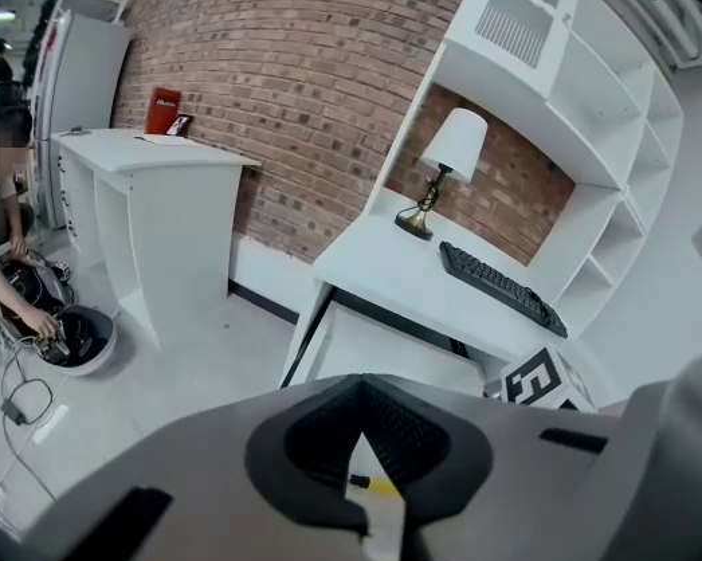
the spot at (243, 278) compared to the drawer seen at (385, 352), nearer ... the drawer seen at (385, 352)
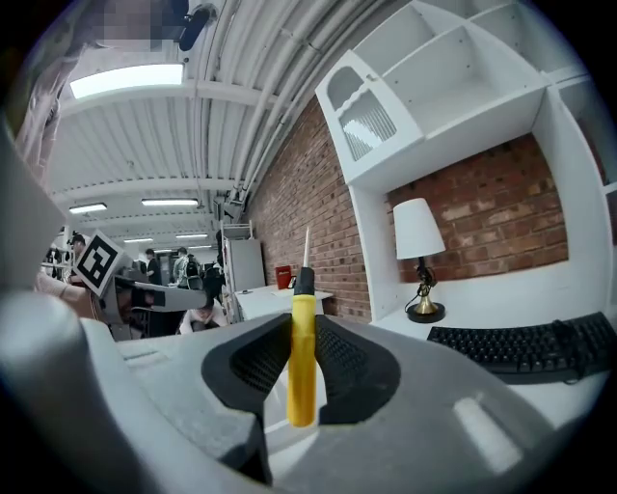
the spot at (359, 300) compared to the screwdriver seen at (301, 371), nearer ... the screwdriver seen at (301, 371)
